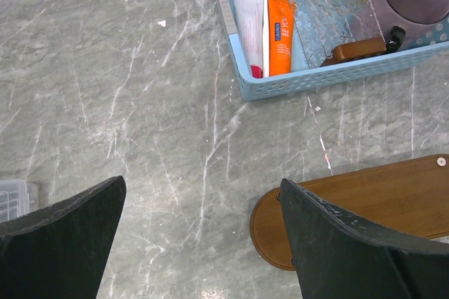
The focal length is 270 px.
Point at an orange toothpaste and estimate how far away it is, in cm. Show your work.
Pixel: (284, 25)
Endpoints: (270, 38), (292, 38)
Apparent size = 292 − 270 = 22 px
Physical size ≈ 3.1 cm
Distance from the camera = focal length × physical size ÷ apparent size = 270 × 3.1 ÷ 22 = 38.0 cm
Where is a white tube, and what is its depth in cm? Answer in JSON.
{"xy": [253, 47], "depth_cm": 36.9}
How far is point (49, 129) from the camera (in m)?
0.37
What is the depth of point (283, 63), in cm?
36.5
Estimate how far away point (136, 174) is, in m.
0.36
